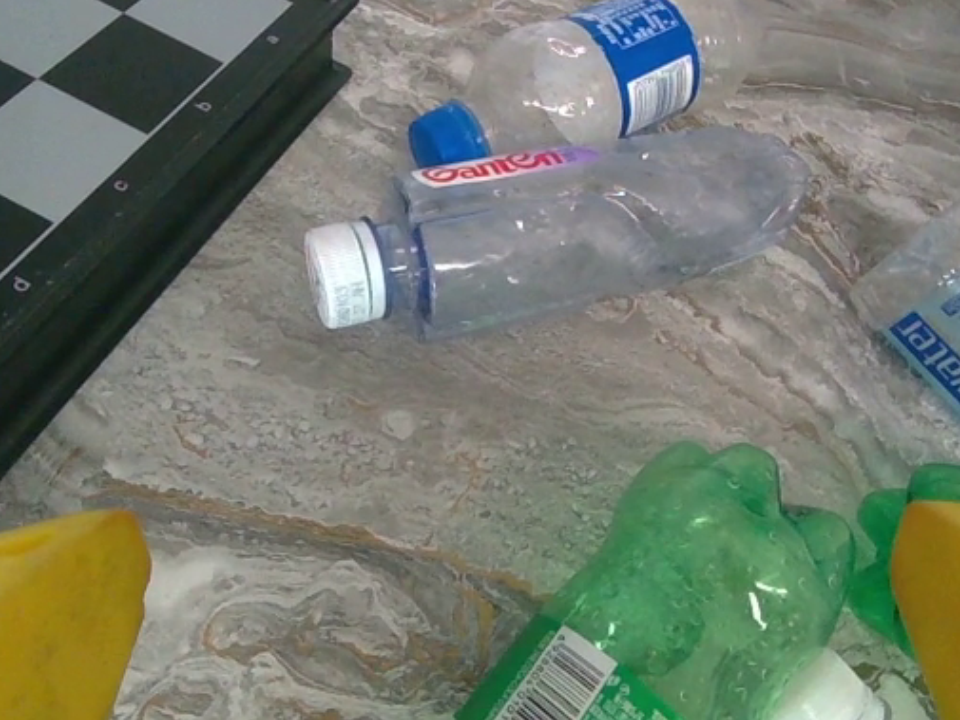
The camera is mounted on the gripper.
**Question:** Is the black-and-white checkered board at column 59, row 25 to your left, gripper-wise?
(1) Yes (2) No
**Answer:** (1) Yes

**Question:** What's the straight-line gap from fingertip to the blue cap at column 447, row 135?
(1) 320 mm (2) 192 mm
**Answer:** (2) 192 mm

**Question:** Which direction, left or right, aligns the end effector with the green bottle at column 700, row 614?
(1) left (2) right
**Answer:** (2) right

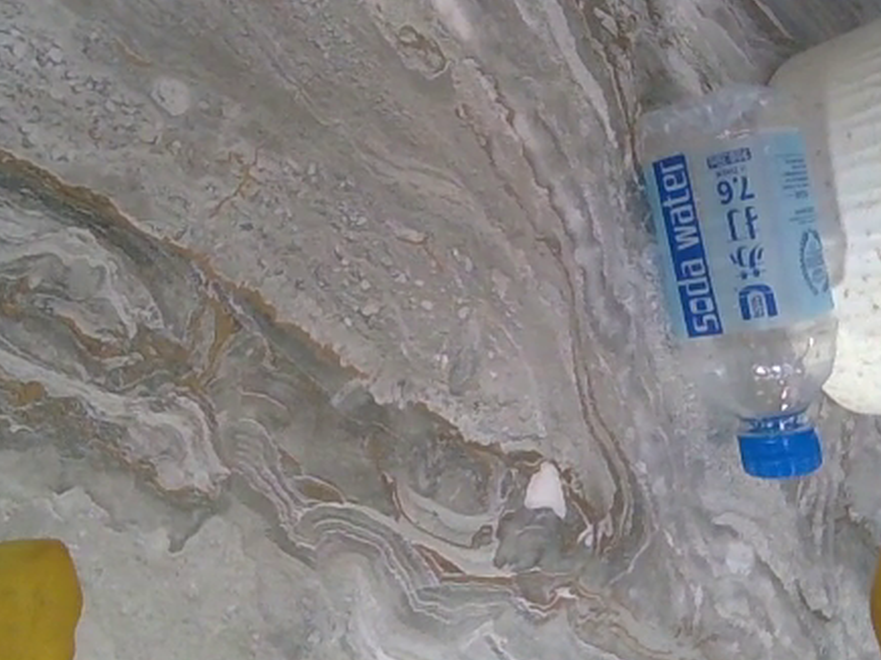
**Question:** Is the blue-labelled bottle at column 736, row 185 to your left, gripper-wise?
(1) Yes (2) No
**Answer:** (2) No

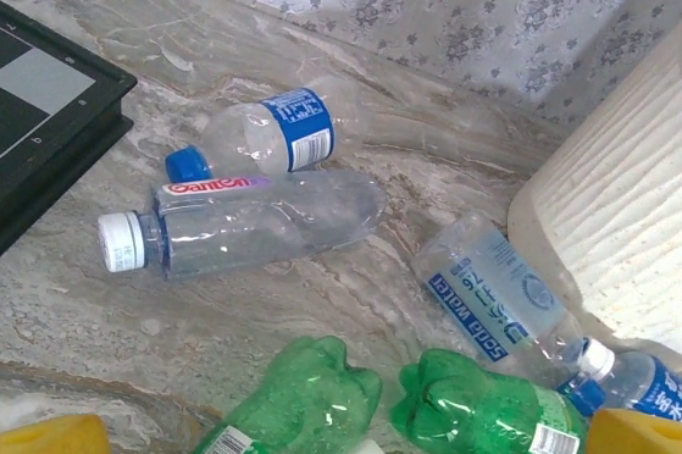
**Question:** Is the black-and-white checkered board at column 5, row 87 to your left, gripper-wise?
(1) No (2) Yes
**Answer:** (2) Yes

